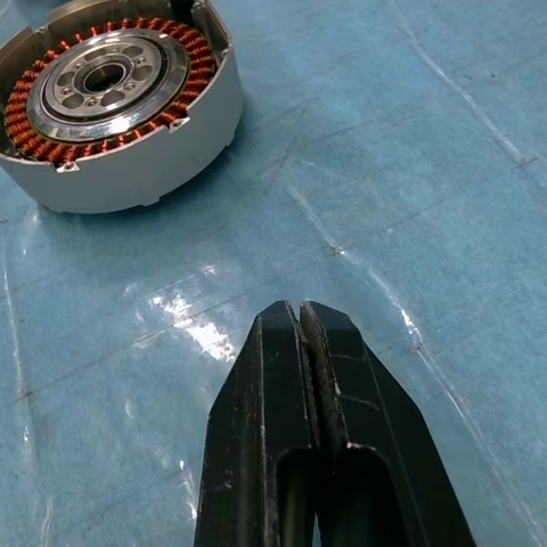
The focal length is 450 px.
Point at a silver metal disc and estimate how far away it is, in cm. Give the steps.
Location: (114, 80)
Endpoints: (31, 123), (182, 47)
Size in the image = √((182 - 31)² + (123 - 47)²) = 169 px
Real size ≈ 6.0 cm
Distance from the camera = focal length · real size / size in the image = 450 · 6.0 / 169 = 16.0 cm
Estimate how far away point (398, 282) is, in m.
0.14
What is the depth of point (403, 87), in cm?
17.8
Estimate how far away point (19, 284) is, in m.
0.16
